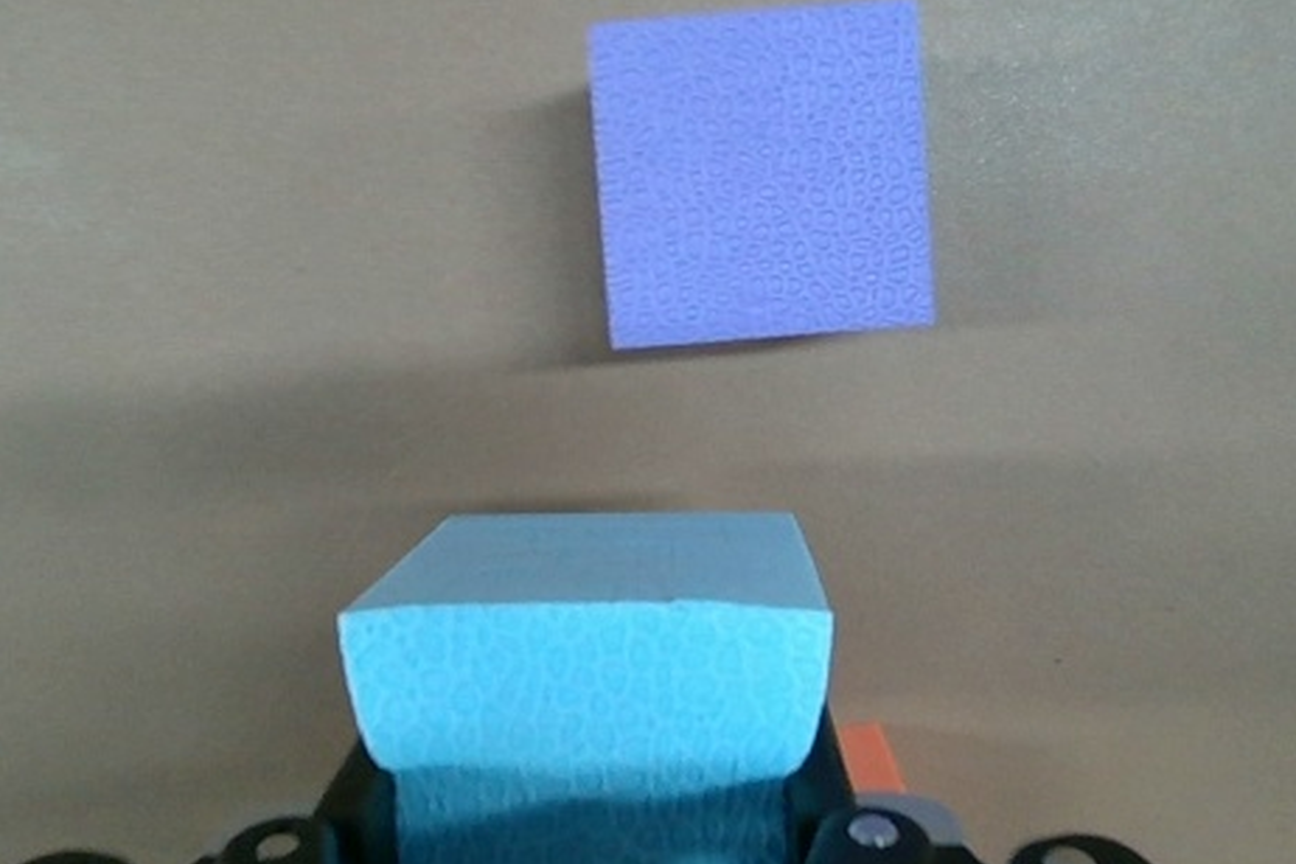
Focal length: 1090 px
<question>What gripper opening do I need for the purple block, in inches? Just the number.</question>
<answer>2.2</answer>
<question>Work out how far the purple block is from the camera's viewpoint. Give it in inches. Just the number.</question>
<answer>7.4</answer>
